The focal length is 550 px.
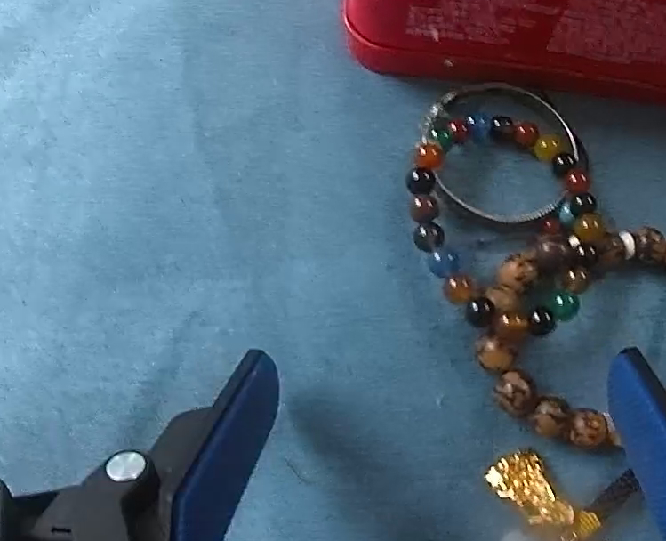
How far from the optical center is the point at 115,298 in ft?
0.471

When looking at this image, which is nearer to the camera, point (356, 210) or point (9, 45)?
point (356, 210)

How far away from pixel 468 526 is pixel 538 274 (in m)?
0.070

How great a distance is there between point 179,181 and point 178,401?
61 millimetres

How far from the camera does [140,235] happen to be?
5.88 inches

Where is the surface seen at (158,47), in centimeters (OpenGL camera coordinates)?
(-6.2, 7.3, -17.0)

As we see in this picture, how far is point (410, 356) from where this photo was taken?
0.140m

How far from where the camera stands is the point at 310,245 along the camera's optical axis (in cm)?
14.9

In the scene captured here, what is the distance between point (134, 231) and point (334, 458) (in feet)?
0.269

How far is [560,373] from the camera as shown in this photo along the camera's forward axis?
13.8 centimetres

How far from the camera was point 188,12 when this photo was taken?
17.5 cm

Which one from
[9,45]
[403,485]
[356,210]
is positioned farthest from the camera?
[9,45]

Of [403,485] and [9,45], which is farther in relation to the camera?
[9,45]

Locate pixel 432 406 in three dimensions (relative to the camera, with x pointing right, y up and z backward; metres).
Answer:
(0.025, -0.035, -0.136)

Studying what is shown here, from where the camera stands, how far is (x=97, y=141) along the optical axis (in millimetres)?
159

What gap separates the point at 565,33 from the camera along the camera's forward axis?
0.458ft

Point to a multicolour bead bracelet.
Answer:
[493, 207]

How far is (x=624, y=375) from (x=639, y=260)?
62 millimetres
